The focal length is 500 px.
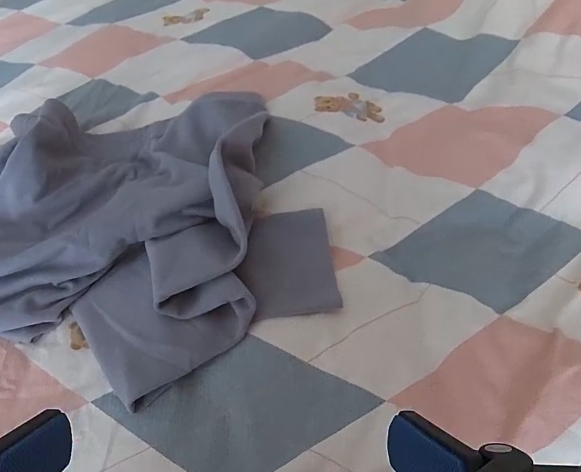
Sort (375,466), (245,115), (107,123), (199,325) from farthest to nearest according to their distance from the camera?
(107,123) > (245,115) > (199,325) > (375,466)

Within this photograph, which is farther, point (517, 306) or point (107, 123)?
point (107, 123)

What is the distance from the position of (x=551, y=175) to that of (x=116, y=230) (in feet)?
1.354

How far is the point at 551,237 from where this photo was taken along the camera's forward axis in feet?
1.424

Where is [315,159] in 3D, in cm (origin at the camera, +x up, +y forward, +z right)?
(7.9, 51.1, 2.6)

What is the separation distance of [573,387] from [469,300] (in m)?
0.118

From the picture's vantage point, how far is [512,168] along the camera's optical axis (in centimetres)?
46.8

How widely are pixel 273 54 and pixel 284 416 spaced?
0.480m

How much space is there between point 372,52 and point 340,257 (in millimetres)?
320

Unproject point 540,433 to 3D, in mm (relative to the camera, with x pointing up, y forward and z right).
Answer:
(-139, 325, 192)

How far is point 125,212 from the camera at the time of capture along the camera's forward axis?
17.30 inches

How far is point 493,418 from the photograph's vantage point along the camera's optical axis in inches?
13.65

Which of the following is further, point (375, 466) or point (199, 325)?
point (199, 325)

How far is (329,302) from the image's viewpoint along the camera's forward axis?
40.9 cm

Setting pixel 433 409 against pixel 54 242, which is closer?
pixel 433 409

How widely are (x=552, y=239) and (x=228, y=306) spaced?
306 millimetres

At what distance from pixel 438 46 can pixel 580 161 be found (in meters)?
0.248

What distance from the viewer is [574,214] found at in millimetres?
432

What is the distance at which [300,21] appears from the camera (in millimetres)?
692

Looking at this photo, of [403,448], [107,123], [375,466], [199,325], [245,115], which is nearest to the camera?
[403,448]

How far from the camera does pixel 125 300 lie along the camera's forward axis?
1.354 ft

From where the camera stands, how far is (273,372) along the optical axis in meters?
0.375

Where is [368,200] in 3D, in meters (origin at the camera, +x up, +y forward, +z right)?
(0.035, 0.483, 0.075)
